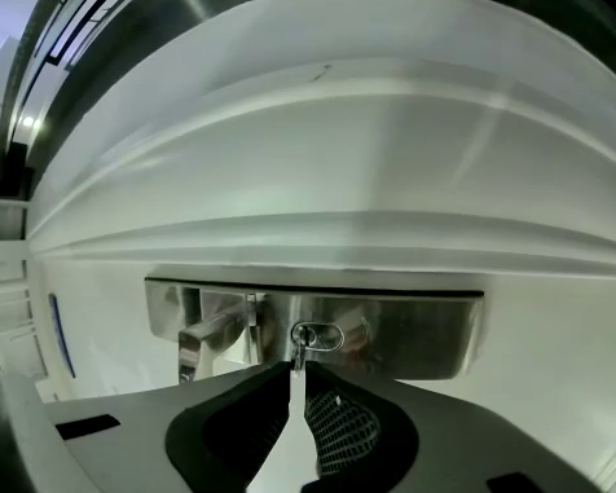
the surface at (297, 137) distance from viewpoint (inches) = 4.5
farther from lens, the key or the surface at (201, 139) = key
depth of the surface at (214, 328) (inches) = 5.1
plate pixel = (416, 321)
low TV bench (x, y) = not visible
